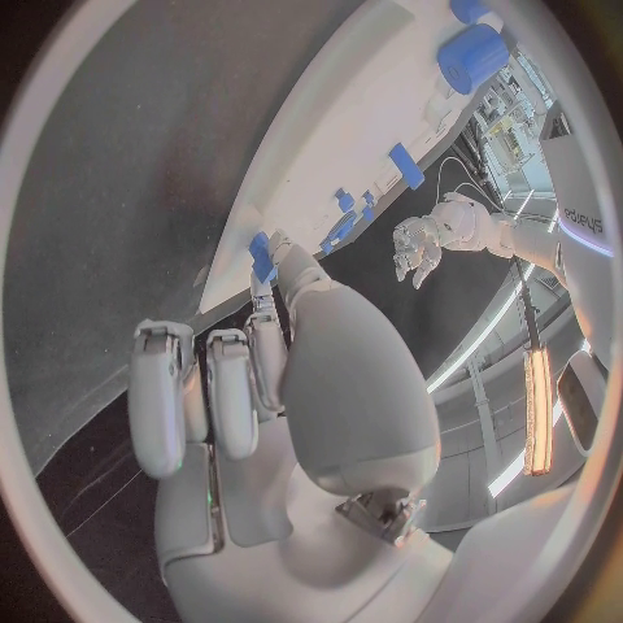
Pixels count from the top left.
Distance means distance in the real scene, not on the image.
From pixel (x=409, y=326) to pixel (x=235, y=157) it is 53 in.
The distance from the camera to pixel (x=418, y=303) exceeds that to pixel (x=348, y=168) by 39 in.
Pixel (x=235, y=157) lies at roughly 3 in from the camera.
